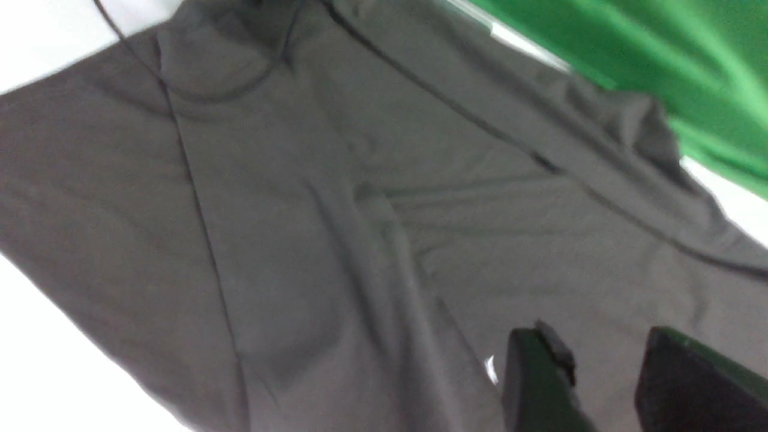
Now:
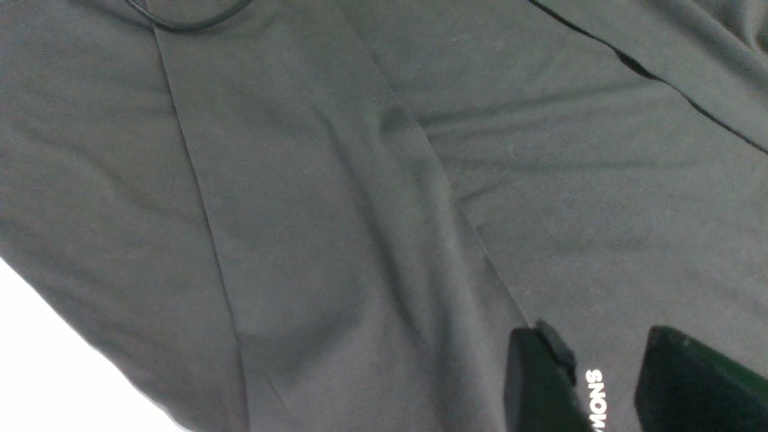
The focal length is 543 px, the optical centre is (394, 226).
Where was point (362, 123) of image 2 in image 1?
[340, 194]
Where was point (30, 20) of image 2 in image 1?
[71, 105]
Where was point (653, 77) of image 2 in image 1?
[558, 173]
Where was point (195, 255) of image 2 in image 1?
[203, 289]
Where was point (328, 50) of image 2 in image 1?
[314, 140]
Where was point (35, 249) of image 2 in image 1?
[66, 280]
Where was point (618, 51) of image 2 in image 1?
[531, 154]
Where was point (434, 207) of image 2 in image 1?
[397, 258]
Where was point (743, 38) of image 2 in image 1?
[622, 147]
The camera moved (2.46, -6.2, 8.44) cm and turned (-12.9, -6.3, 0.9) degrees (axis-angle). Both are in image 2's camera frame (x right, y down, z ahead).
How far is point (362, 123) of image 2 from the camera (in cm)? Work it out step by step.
Same point in image 1: (340, 194)
Lens distortion: small
Without the rotation = (340, 194) rotated by (12.9, 6.3, -0.9) degrees = (398, 68)
Shift in y = 68 - 123 = -55 px
Pixels from centre = 68 - 226 = -158 px
Depth = (focal length * move down - pixels from centre * move ahead) / shift = (543 * (-6.2) - (-158) * 8.44) / (-55) = (-3366.6 - (-1333.52)) / (-55) = -2033.08 / (-55) = 37.0 cm
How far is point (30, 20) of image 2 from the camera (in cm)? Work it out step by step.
Same point in image 1: (71, 105)
Lens distortion: small
Without the rotation = (71, 105) rotated by (12.9, 6.3, -0.9) degrees = (124, -16)
Shift in x = 124 - 30 = 94 px
Pixels from centre = 124 - 394 = -270 px
Depth = (focal length * move right - pixels from centre * move ahead) / shift = (543 * 2.46 - (-270) * 8.44) / 94 = (1335.78 - (-2278.8)) / 94 = 3614.58 / 94 = 38.5 cm
